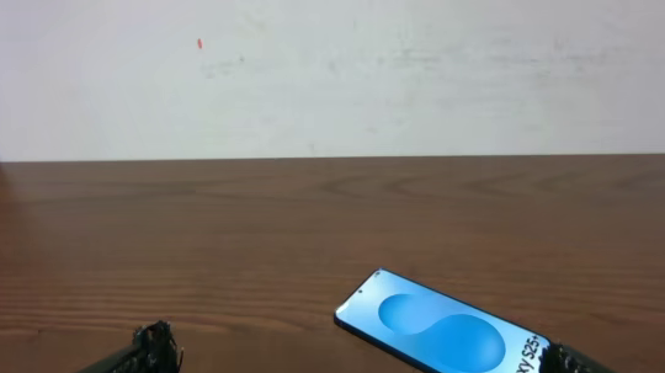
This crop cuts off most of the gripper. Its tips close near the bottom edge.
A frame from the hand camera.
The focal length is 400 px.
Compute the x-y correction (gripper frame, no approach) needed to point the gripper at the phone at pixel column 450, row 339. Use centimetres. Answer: right: 7.2cm; down: 14.3cm
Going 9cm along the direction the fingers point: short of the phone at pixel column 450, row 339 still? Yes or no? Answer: yes
